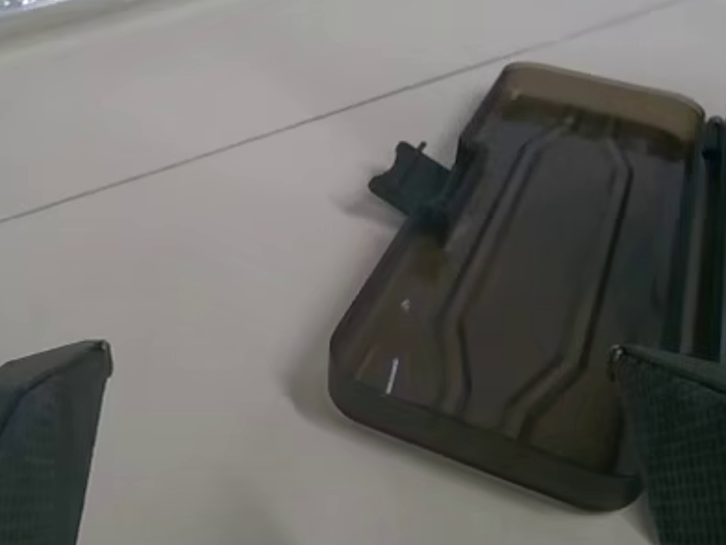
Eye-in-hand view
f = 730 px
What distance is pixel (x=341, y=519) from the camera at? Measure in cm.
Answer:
15.4 cm
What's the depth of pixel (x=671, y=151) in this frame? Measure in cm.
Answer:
28.6 cm
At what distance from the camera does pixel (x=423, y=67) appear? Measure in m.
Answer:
0.339 m
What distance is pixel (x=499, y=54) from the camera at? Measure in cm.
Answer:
35.7 cm
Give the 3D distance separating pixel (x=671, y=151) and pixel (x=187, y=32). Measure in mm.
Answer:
220 mm
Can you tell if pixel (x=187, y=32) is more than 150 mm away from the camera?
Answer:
Yep
